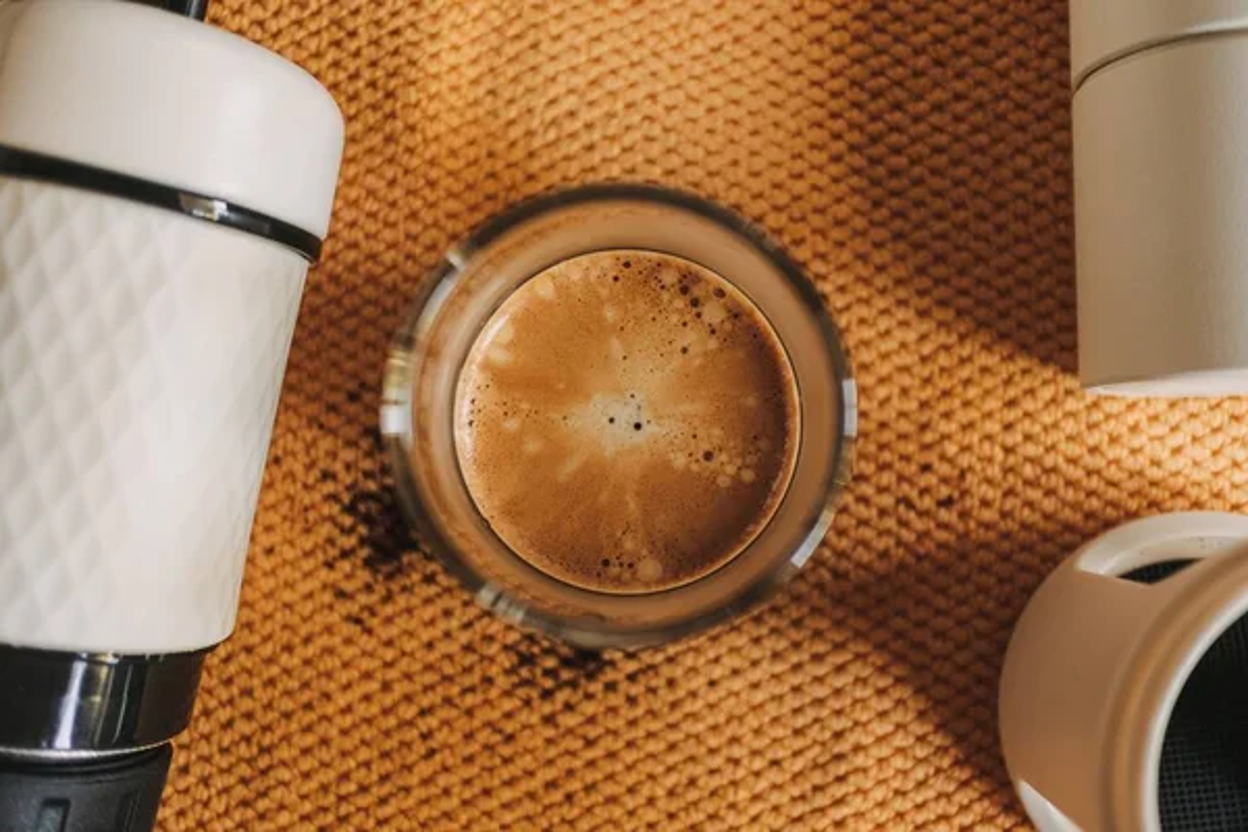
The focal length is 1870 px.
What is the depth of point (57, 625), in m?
0.268
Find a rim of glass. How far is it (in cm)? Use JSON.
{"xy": [406, 417], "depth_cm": 29.8}
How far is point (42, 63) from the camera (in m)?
0.260
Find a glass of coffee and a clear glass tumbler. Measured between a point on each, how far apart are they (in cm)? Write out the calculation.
Glass of coffee: pixel (618, 414), depth ≈ 31.2 cm
Clear glass tumbler: pixel (489, 290), depth ≈ 31.2 cm
Difference across the image ≈ 3.0 cm
Depth difference = 31.2 - 31.2 = 0.0 cm
Straight-line distance = √(difference across the image² + depth difference²) = √(3.0² + 0.0²) = 3.0 cm
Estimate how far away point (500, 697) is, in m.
0.314
